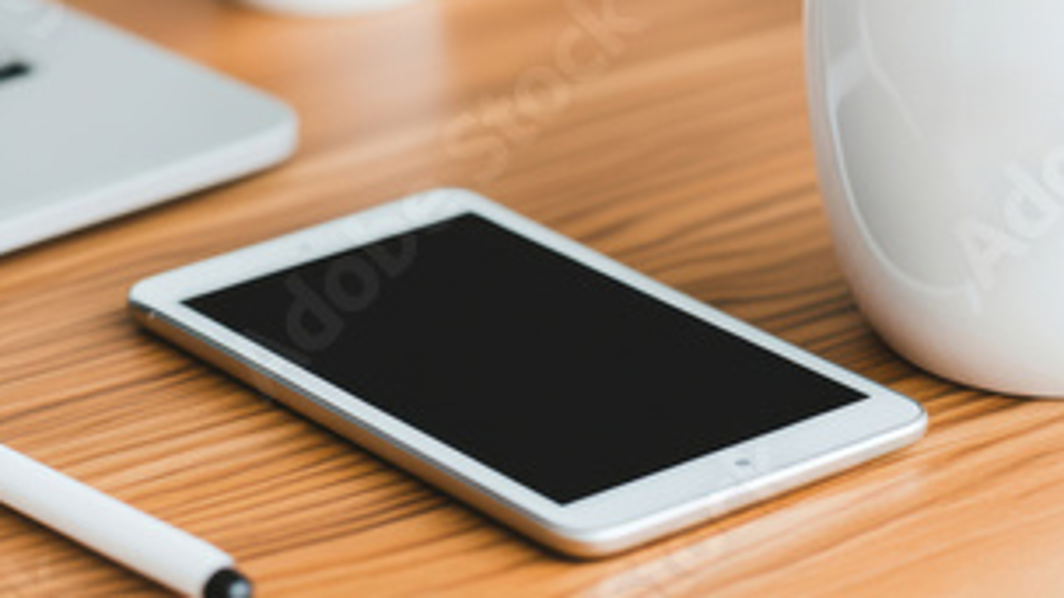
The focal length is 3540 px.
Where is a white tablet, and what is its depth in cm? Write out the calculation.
Position in the image: (523, 372)
Edges: (145, 281), (908, 442)
Apparent size = √((908 − 145)² + (442 − 281)²) = 780 px
True size ≈ 15.6 cm
Depth = focal length × true size ÷ apparent size = 3540 × 15.6 ÷ 780 = 70.8 cm
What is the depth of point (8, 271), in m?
0.784
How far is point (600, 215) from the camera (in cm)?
80.0
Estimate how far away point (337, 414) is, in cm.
69.8
